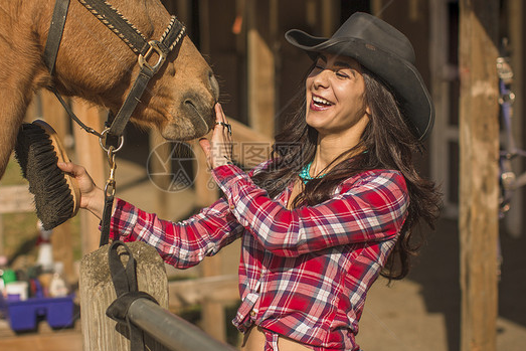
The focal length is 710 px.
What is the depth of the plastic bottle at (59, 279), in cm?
372.5
